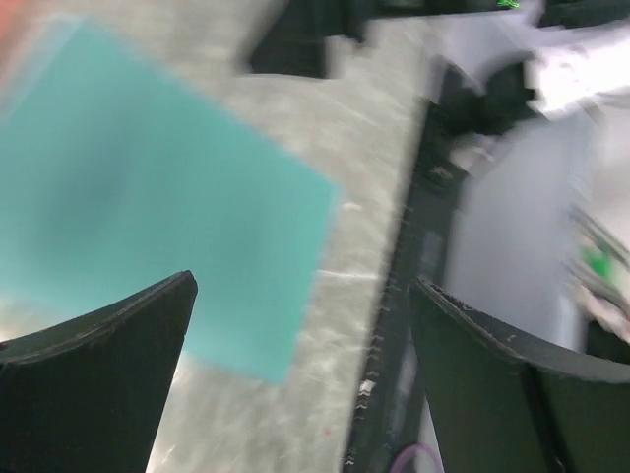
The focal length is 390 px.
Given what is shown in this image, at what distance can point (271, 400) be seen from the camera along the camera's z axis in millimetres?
407

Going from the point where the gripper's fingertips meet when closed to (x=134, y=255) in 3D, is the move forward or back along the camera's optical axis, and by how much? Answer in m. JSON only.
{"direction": "forward", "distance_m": 0.189}

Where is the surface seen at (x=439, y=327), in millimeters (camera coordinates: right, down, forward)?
(37, 26, 112)

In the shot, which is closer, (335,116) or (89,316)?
(89,316)

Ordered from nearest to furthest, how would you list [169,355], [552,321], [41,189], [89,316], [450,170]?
[89,316] → [169,355] → [41,189] → [450,170] → [552,321]

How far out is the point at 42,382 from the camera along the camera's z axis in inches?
2.70

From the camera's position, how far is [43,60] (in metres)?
0.308

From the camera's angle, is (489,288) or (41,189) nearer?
(41,189)

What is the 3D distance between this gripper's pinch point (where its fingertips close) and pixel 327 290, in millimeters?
309

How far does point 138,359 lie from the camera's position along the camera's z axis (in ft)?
0.344

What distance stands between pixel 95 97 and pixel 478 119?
0.459m

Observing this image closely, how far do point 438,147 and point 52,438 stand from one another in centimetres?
57.9

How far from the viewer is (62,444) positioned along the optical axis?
7.5cm

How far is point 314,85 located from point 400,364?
0.372m

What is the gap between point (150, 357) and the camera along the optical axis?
0.112 m

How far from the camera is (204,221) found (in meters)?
0.375

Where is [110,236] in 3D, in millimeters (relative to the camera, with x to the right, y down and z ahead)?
(-174, -3, 328)

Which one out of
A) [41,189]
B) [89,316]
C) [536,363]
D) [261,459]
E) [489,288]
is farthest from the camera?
[489,288]

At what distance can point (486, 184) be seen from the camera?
645 millimetres

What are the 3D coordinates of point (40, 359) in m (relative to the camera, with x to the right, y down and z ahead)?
(-0.049, 0.022, 0.069)

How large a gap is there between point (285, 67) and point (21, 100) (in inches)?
8.23

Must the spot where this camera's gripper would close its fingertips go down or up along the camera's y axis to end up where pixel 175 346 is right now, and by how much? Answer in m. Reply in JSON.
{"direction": "down", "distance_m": 0.019}

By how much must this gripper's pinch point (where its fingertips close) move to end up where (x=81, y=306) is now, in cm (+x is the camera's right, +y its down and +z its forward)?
(-18.5, 3.8, 16.4)

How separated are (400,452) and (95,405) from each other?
509 mm

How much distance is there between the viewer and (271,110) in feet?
1.387

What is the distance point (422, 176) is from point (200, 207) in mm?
326

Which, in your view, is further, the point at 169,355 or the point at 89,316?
the point at 169,355
